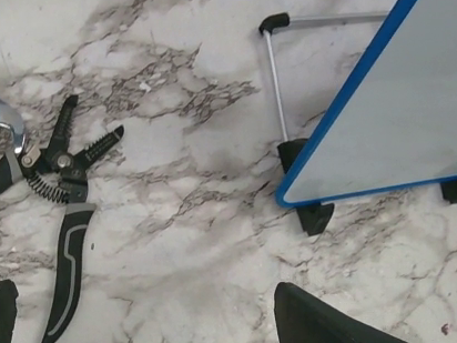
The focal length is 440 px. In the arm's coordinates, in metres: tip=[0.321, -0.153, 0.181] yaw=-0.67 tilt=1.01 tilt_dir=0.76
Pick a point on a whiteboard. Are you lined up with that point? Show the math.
Whiteboard: pixel (423, 112)
Where the gripper would land, going straight down: (104, 290)
Gap right in the image: about 0.173 m
Gap up in the image: about 0.101 m
Image right, in the arm's axes = (cos(yaw), sin(yaw)) = (cos(-0.67), sin(-0.67)) = (0.784, -0.621)
Image up, in the arm's axes = (-sin(yaw), cos(yaw)) = (0.621, 0.784)
Move = gap right * image right + gap up * image up = 0.173 * (0.784, -0.621) + 0.101 * (0.621, 0.784) = (0.198, -0.028) m
Target = tip + move = (0.321, -0.153) + (0.198, -0.028) = (0.519, -0.181) m
Distance to move = sqrt(0.198^2 + (-0.028)^2) = 0.200 m
Lined up (within 0.02 m)? 0.200 >= 0.02, so no
